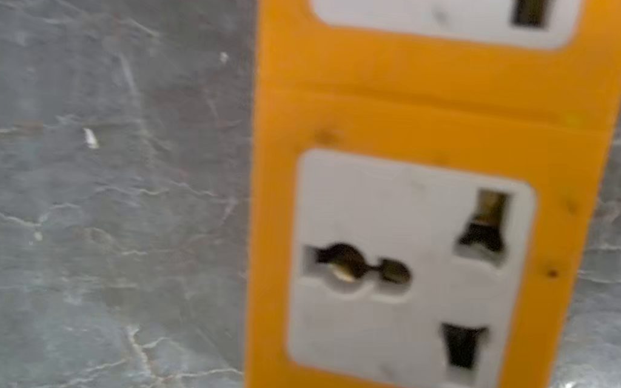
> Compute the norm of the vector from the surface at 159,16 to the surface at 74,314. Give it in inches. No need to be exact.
3
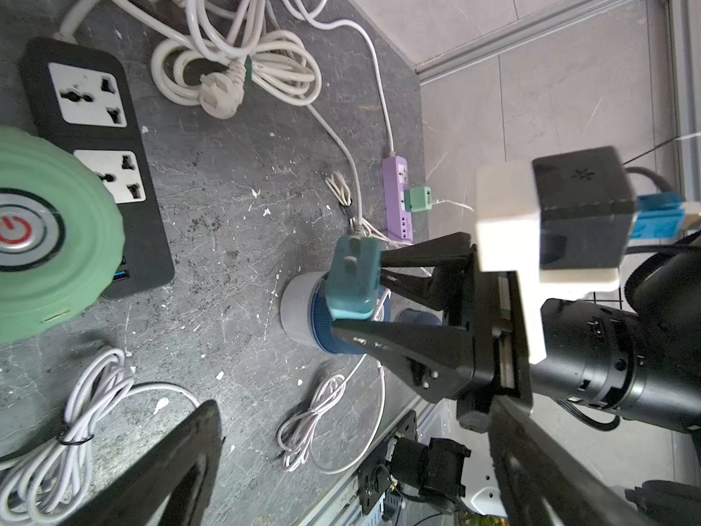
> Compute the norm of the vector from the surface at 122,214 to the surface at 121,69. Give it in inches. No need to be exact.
4
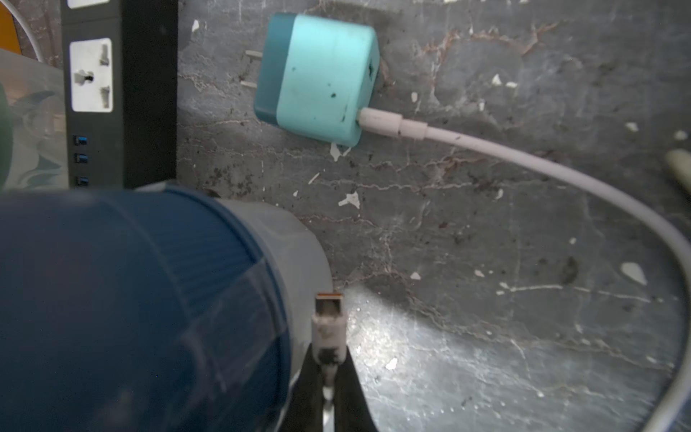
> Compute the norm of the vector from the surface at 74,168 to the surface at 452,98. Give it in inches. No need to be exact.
8
